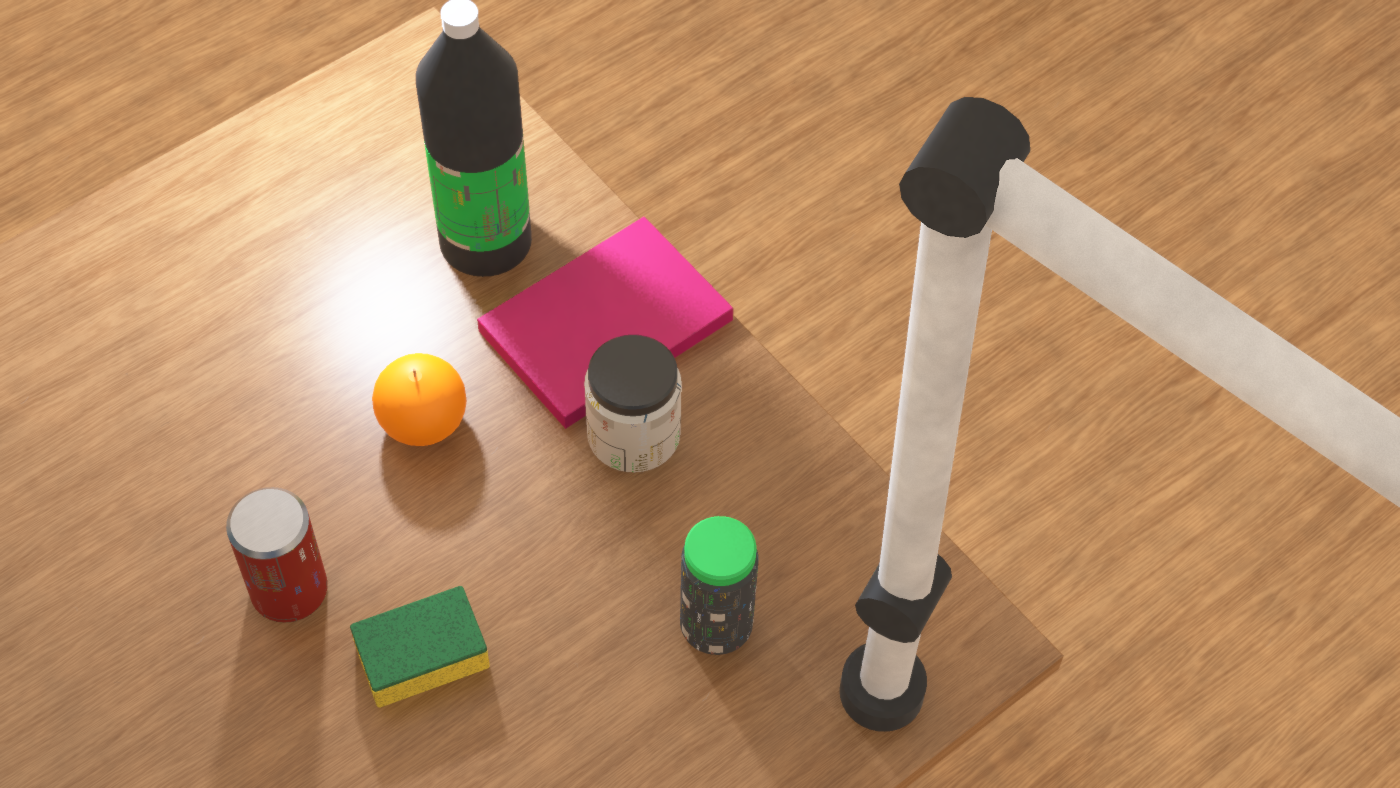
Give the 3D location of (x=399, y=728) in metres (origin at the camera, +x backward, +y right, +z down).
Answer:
(-1.703, -0.247, 0.275)

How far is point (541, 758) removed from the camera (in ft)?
5.55

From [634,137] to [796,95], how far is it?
0.809 feet

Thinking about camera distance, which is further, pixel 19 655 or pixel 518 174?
pixel 518 174

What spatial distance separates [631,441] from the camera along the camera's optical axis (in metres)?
1.79

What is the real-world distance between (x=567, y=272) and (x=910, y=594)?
1.809 ft

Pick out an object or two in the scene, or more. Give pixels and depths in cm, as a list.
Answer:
- can [277,554]: 165.3 cm
- sponge [420,646]: 170.1 cm

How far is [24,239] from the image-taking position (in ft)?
6.44

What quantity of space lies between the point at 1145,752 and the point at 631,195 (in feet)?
3.40

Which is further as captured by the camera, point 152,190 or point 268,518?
point 152,190

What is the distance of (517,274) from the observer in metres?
1.95

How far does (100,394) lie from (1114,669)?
127.1 cm

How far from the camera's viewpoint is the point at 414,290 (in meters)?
1.94

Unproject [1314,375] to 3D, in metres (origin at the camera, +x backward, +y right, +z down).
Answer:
(-1.126, 0.334, -0.010)

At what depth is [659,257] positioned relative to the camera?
1.94 metres

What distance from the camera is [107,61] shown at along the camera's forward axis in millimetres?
3011

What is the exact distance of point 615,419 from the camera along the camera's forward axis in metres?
1.76

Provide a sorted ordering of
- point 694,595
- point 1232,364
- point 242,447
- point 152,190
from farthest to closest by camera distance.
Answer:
point 152,190
point 242,447
point 694,595
point 1232,364
